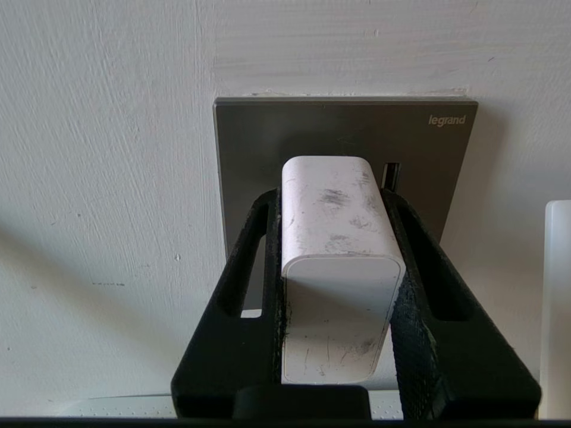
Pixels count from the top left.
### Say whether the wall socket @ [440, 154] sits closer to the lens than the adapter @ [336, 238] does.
No.

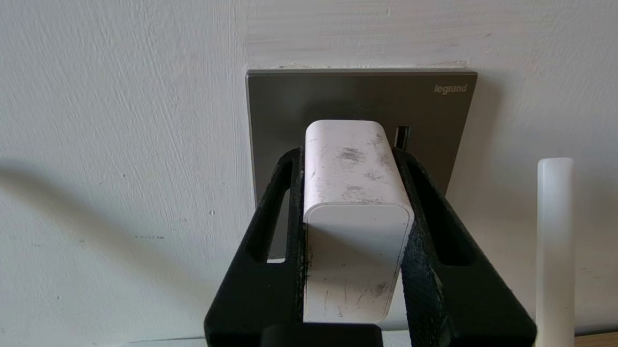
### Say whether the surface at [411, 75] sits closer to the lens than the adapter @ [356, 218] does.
No.

